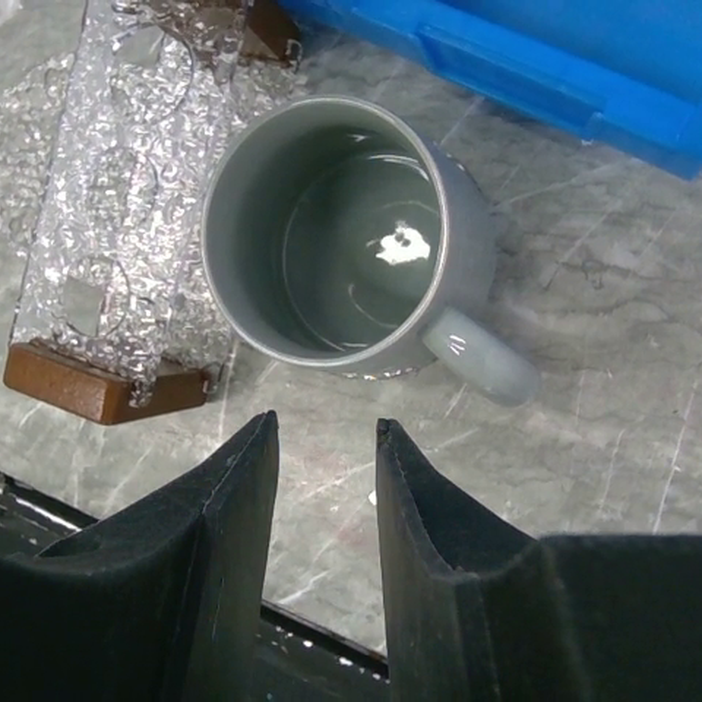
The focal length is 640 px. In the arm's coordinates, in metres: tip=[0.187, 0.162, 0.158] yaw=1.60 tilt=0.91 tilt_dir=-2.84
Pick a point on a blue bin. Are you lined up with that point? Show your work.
Blue bin: at (575, 81)
Where the gripper would land if lowered straight down: (443, 385)
Error right in the picture ≈ 0.056 m
Error up in the picture ≈ 0.109 m
Picture right, in the arm's axes = (cos(yaw), sin(yaw)) = (cos(1.60), sin(1.60)) = (-0.029, 1.000)
Picture up, in the arm's axes = (-sin(yaw), cos(yaw)) = (-1.000, -0.029)
Move = error right * picture right + error up * picture up = 0.056 * (-0.029, 1.000) + 0.109 * (-1.000, -0.029) = (-0.111, 0.053) m
Target = tip + move = (0.187, 0.162) + (-0.111, 0.053) = (0.076, 0.215) m
Distance to move = sqrt((-0.111)^2 + 0.053^2) = 0.123 m
Lined up (within 0.02 m)? 0.123 >= 0.02, so no
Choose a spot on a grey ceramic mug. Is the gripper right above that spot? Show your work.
Grey ceramic mug: at (347, 218)
Where the gripper would land if lowered straight down: (443, 385)
Error right in the picture ≈ -0.043 m
Error up in the picture ≈ 0.076 m
Picture right, in the arm's axes = (cos(yaw), sin(yaw)) = (cos(1.60), sin(1.60)) = (-0.029, 1.000)
Picture up, in the arm's axes = (-sin(yaw), cos(yaw)) = (-1.000, -0.029)
Move = error right * picture right + error up * picture up = -0.043 * (-0.029, 1.000) + 0.076 * (-1.000, -0.029) = (-0.075, -0.045) m
Target = tip + move = (0.187, 0.162) + (-0.075, -0.045) = (0.112, 0.117) m
Distance to move = sqrt((-0.075)^2 + (-0.045)^2) = 0.087 m
Lined up (within 0.02 m)? 0.087 >= 0.02, so no
